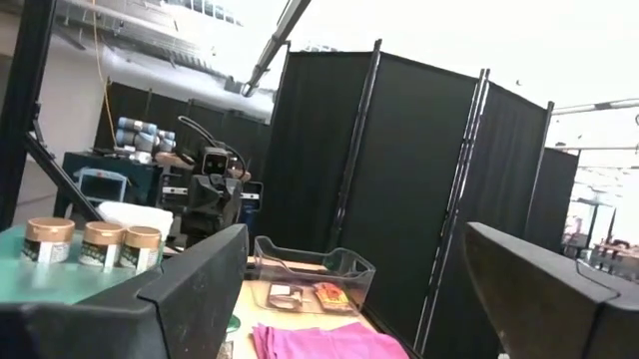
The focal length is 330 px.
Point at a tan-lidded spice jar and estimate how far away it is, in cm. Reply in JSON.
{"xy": [50, 230], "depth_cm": 49.1}
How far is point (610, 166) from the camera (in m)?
4.024
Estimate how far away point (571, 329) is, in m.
0.064
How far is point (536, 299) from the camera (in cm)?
7.2
